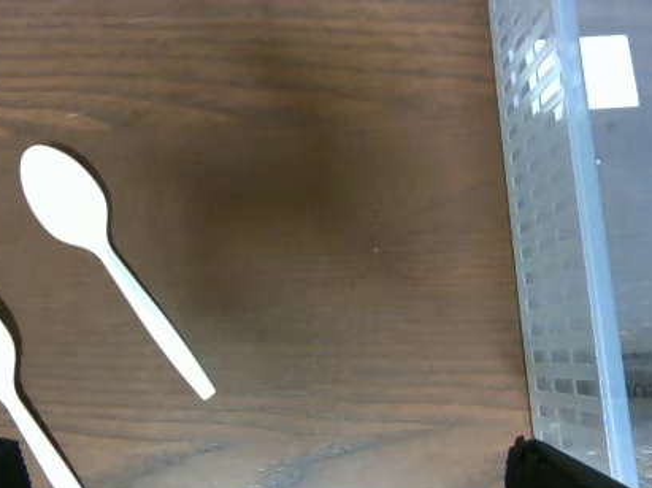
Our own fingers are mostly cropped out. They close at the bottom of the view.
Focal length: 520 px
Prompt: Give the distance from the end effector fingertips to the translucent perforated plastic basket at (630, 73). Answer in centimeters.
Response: Estimated at 33.4 centimeters.

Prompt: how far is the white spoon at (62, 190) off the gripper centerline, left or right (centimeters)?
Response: For the white spoon at (62, 190): 11.2 centimeters to the left.

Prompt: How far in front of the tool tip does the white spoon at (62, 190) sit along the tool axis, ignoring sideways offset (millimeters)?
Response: The white spoon at (62, 190) is 216 millimeters ahead.

